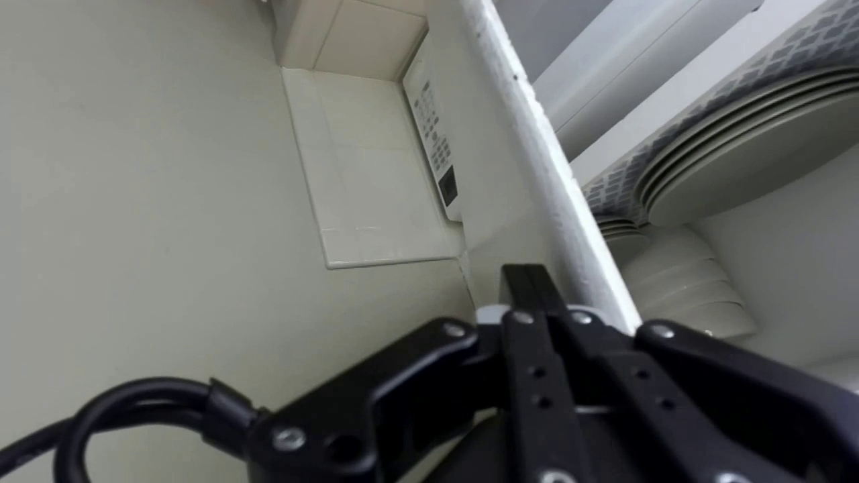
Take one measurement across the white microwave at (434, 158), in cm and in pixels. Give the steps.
Real size ≈ 28.2 cm
Edges: (415, 56), (445, 215)
Size in pixels = √((445 - 415)² + (215 - 56)²) = 162 px
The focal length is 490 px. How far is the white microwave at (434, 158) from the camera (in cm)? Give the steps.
Distance = focal length × real size / size in pixels = 490 × 28.2 / 162 = 85.3 cm
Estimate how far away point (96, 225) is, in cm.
55.1
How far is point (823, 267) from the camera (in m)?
0.683
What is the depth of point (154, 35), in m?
0.697
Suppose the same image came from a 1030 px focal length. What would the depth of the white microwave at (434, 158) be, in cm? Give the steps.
Distance = focal length × real size / size in pixels = 1030 × 28.2 / 162 = 179.3 cm
